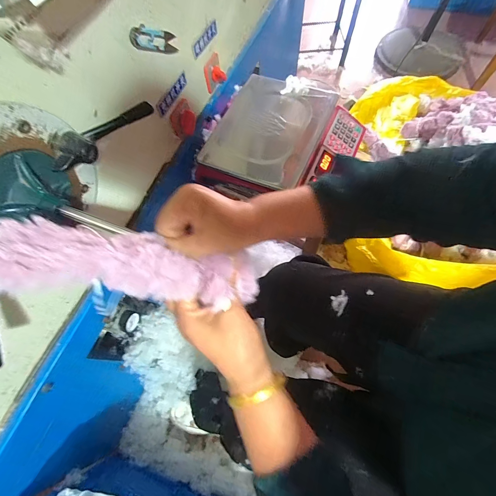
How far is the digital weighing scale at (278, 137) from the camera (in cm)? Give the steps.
Opposite edges: (206, 138), (362, 138)
Actual size ≈ 36.7 cm
Size in the image = 362 - 206 = 156 px
Focal length ≈ 280 px
Distance = focal length · actual size / size in the image = 280 · 36.7 / 156 = 65.9 cm
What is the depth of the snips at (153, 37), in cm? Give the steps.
Opposite edges: (128, 36), (178, 49)
Actual size ≈ 8.1 cm
Size in the image = √((178 - 128)² + (49 - 36)²) = 52 px
Distance = focal length · actual size / size in the image = 280 · 8.1 / 52 = 43.6 cm
